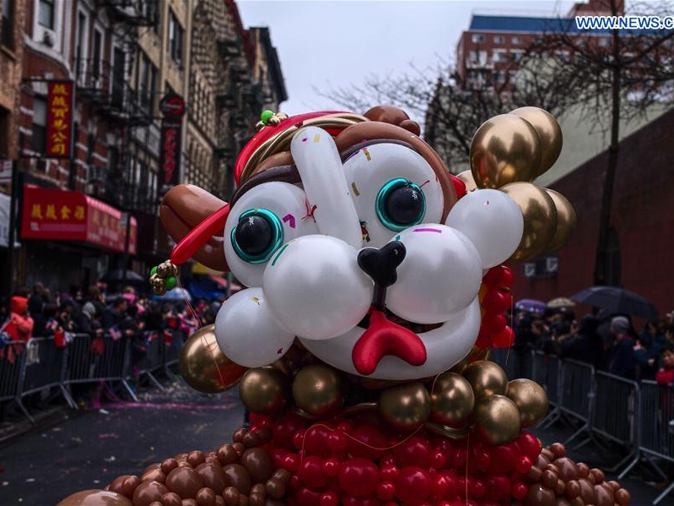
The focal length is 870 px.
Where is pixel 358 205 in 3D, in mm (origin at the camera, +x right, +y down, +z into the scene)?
(68, -153, 2817)

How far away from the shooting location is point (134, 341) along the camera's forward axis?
49.8ft

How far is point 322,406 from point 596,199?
22534 millimetres

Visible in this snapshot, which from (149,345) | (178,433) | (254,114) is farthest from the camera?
(254,114)

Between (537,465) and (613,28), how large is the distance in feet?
32.7

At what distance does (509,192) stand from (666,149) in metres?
15.9

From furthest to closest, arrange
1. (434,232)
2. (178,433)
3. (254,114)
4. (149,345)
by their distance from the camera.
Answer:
(254,114) > (149,345) > (178,433) > (434,232)

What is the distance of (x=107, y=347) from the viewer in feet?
45.5

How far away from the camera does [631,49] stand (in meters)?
14.4

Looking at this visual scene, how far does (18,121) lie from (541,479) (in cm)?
1868

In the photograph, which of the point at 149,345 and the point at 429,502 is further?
the point at 149,345

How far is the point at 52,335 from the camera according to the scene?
11.9m

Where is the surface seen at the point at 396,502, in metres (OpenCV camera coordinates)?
(0.19, 0.79, 2.76)

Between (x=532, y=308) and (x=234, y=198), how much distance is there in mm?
21872

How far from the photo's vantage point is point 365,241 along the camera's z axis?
2.82 metres

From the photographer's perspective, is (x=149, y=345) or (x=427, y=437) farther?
(x=149, y=345)

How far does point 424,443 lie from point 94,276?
25131mm

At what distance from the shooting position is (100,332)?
13468 mm

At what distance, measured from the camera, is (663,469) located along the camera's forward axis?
8.92 metres

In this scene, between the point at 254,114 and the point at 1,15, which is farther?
the point at 254,114

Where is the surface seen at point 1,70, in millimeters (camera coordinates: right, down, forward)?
(-7272, -3947, 18750)

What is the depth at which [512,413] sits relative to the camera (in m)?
2.87

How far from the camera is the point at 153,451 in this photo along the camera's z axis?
953cm
